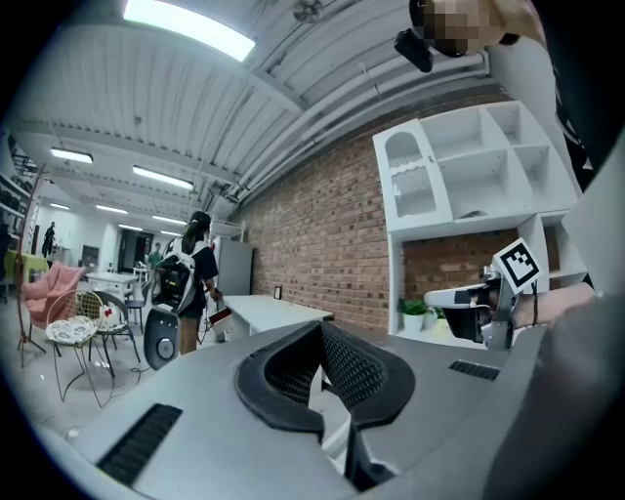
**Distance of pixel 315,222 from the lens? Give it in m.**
It's 1.47 metres away.

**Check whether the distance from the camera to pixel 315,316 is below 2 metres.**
Yes

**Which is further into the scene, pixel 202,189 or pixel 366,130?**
Looks like pixel 202,189.

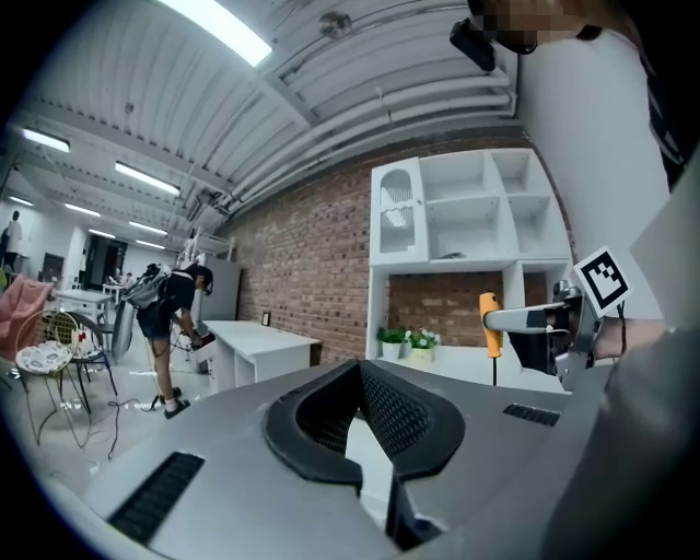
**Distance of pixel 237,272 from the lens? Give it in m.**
It's 2.04 metres away.

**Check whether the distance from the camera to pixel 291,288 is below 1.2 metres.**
No

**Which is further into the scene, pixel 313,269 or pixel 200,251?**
Looks like pixel 200,251.

